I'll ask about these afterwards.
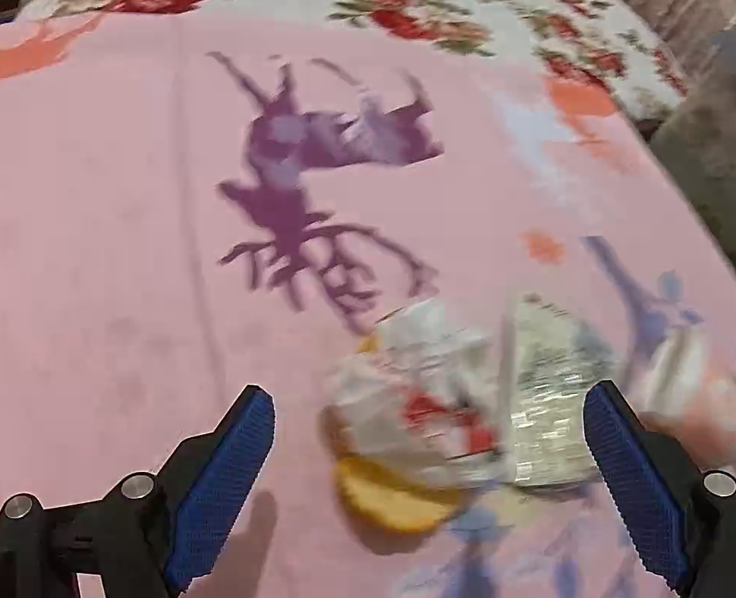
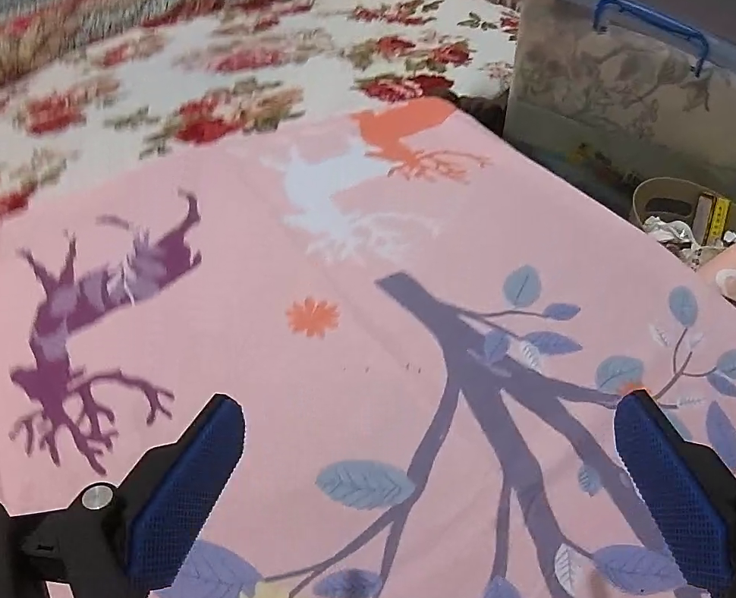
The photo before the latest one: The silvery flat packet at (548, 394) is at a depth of 240 millimeters.
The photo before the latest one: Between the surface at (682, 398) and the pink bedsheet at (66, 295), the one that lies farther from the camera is the surface at (682, 398).
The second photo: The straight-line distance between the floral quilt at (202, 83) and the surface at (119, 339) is 651 millimeters.
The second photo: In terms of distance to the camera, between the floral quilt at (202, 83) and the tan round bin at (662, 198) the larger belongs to the floral quilt.
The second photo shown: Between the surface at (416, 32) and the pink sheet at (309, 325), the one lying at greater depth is the surface at (416, 32).
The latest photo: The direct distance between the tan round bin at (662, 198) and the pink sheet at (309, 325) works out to 452 millimeters.
